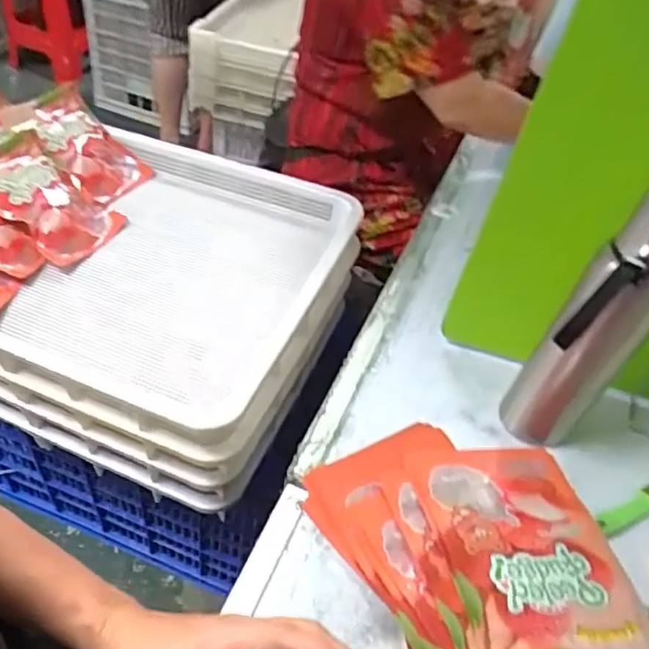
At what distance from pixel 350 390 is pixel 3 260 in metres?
0.516

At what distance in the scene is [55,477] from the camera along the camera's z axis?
1019 millimetres

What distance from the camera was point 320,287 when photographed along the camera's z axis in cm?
83.3

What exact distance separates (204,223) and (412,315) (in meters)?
0.368

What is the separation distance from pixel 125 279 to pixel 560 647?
2.197 ft

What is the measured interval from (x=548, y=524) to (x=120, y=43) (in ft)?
7.204

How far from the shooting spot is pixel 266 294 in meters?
0.798

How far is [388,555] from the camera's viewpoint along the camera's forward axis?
1.732 ft

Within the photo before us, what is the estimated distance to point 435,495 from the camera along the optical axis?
575 millimetres

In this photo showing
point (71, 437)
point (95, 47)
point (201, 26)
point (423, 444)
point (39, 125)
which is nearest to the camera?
point (423, 444)

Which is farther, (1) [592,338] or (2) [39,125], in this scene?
(2) [39,125]

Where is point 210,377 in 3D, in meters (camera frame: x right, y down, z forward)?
(-0.143, 0.067, 0.713)

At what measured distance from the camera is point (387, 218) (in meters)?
1.125

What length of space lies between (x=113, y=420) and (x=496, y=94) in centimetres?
69.4

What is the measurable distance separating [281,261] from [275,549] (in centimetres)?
43.1

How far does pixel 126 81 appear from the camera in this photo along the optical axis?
7.335 ft

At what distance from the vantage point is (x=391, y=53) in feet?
3.135

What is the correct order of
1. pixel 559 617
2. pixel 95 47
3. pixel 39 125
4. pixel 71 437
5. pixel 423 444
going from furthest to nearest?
1. pixel 95 47
2. pixel 39 125
3. pixel 71 437
4. pixel 423 444
5. pixel 559 617

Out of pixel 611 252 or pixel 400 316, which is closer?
pixel 611 252

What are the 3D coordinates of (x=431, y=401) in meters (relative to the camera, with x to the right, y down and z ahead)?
(0.120, 0.094, 0.700)

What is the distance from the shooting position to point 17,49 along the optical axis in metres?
2.438

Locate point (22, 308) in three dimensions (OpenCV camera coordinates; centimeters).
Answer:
(-40.8, -2.3, 74.6)

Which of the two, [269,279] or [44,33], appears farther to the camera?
[44,33]
